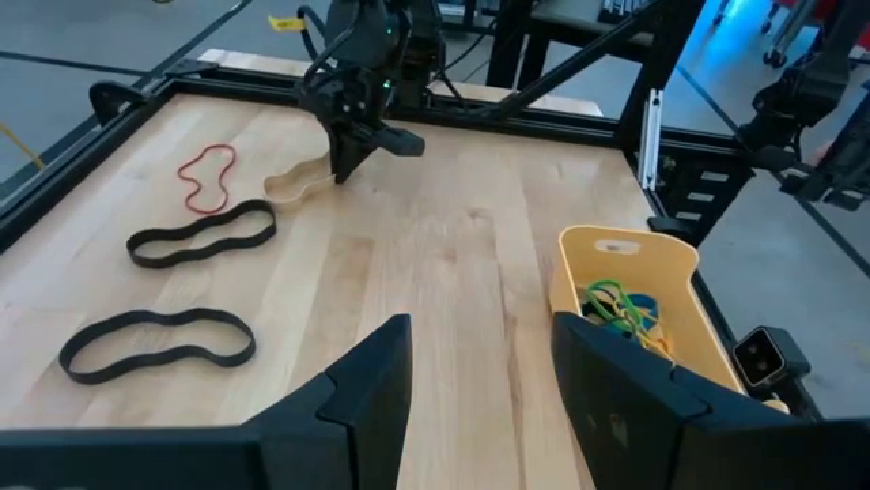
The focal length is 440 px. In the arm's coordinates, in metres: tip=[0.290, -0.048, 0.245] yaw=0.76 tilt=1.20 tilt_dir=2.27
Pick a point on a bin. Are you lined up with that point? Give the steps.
Bin: pixel (645, 259)
Where the gripper would land if it went straight down: below the image
Error right in the image ≈ 0.233 m
Error up in the image ≈ 0.263 m
Image right, in the arm's axes = (cos(yaw), sin(yaw)) = (cos(0.76), sin(0.76)) = (0.725, 0.689)
Image up, in the arm's axes = (-sin(yaw), cos(yaw)) = (-0.689, 0.725)
Move = error right × image right + error up × image up = 0.233 × (0.725, 0.689) + 0.263 × (-0.689, 0.725) = (-0.012, 0.351) m
Target = tip + move = (0.290, -0.048) + (-0.012, 0.351) = (0.278, 0.303) m
Length of the move = √((-0.012)² + 0.351²) = 0.351 m
Lined up (within 0.02 m)? 0.351 ≥ 0.02, so no
